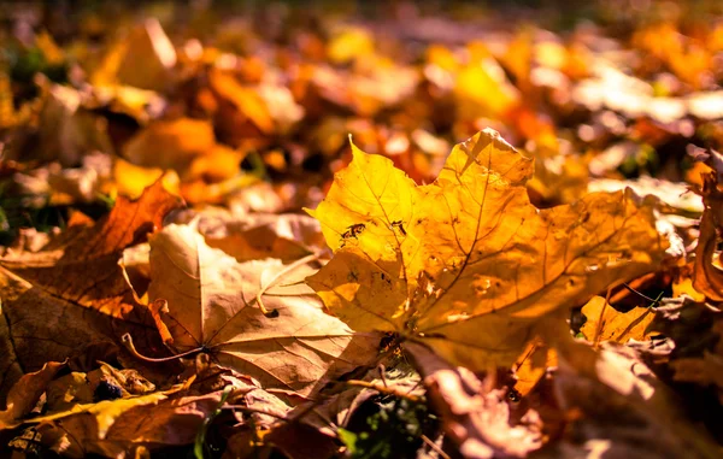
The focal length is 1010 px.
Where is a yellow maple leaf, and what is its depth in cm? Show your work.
Location: (471, 252)
Edges: (307, 278), (664, 247)
Size in the image = sqrt((664 - 307)^2 + (278 - 247)^2) = 358 px
True size: about 13.0 cm
Depth = focal length * true size / size in the image = 1010 * 13.0 / 358 = 36.7 cm
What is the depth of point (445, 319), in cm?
36.2
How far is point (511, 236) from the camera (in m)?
0.36
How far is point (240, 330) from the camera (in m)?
0.41
